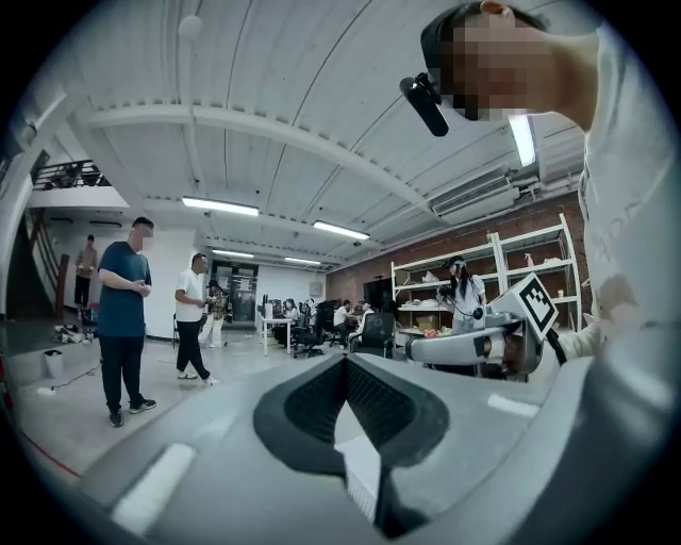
Measured from the camera, the spot at pixel x=253, y=166 is 185 cm away.
Of the spot at pixel x=428, y=164 and the spot at pixel x=374, y=275, the one sitting further away is the spot at pixel x=374, y=275.
distance from the spot at pixel x=458, y=175 to the spot at pixel x=253, y=166 is roughly 301 cm
From the camera's viewpoint, the farther of the spot at pixel x=458, y=175 and the spot at pixel x=206, y=230 is the spot at pixel x=206, y=230.
Along the camera's viewing axis, the spot at pixel x=263, y=363 is 263 cm out.
